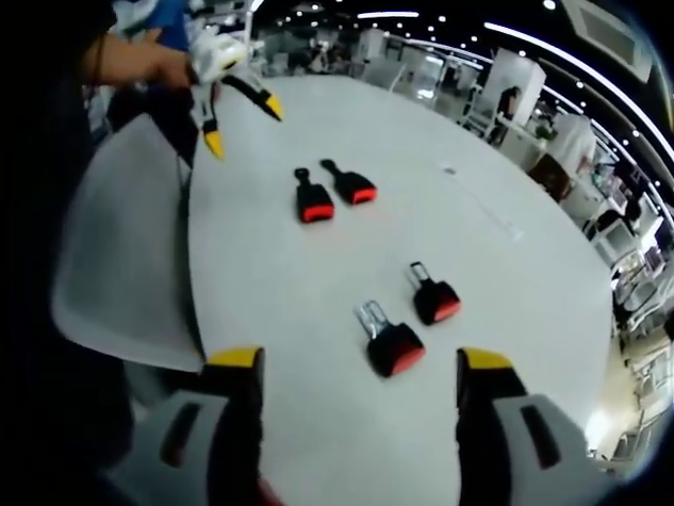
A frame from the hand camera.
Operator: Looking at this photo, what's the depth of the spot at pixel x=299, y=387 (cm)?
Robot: 19.5 centimeters
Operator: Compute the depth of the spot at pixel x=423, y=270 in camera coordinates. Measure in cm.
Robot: 30.3 centimeters
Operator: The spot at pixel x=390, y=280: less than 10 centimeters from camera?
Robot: no
